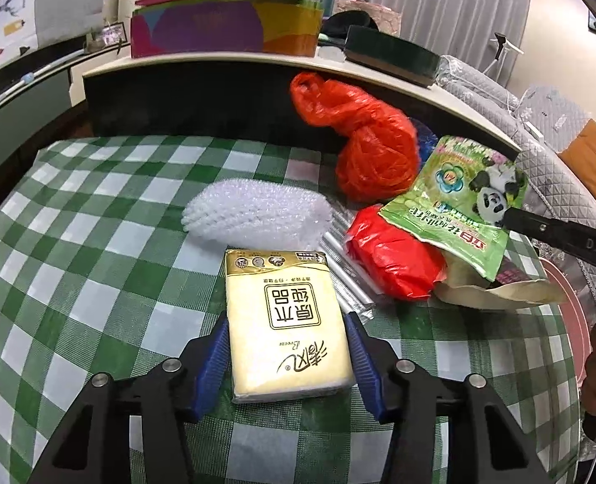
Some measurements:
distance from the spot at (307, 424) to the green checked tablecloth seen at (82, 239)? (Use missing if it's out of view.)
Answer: About 0.203 m, straight-line.
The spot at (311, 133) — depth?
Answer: 0.259 m.
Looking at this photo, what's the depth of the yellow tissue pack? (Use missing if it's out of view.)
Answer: 0.104 m or so.
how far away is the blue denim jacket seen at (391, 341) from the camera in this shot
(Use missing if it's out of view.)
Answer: missing
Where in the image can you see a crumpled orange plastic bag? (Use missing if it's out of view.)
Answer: (373, 148)
